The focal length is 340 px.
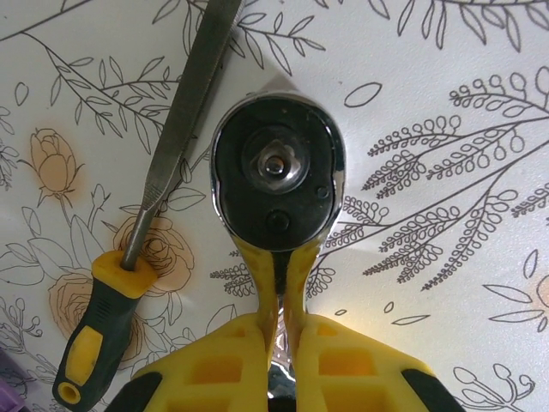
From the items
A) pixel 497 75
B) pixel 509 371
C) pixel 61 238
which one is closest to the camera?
pixel 497 75

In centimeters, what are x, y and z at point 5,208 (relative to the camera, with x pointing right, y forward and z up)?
(-8.9, 10.9, -0.1)

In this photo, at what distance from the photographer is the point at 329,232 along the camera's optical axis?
0.244 ft

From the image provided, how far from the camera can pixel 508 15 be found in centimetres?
5.9

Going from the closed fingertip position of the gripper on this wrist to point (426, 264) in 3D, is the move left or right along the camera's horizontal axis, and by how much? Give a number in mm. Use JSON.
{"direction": "right", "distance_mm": 34}

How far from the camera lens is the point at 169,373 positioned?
62mm

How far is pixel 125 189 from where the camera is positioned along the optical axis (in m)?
0.094

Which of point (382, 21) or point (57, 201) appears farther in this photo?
point (57, 201)

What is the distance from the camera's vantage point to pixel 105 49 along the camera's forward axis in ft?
0.265

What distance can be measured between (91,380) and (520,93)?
135 millimetres

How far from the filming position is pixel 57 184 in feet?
0.327

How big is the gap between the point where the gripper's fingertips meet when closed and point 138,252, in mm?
46

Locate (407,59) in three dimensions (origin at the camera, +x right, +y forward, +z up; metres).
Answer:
(0.025, 0.065, 0.029)

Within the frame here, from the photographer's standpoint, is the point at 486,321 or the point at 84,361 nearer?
the point at 486,321

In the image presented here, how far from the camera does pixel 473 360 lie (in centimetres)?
8.4

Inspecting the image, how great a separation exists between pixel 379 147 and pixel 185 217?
5.3cm

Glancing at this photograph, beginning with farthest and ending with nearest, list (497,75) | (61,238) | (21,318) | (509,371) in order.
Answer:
(21,318) → (61,238) → (509,371) → (497,75)

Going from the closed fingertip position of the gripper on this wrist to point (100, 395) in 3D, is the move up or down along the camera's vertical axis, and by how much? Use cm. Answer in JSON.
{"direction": "down", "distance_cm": 2.8}

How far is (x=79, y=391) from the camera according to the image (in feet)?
0.345

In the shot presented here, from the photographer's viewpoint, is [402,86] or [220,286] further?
[220,286]

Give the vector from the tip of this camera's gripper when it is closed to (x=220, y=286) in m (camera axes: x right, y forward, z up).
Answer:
(-0.018, 0.004, 0.012)

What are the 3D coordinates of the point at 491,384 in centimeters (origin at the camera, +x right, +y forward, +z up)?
(5.5, 8.5, -4.6)

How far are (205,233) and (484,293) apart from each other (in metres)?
0.070

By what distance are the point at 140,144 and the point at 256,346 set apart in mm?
58

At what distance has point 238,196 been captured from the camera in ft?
0.236

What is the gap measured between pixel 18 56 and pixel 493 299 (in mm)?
134
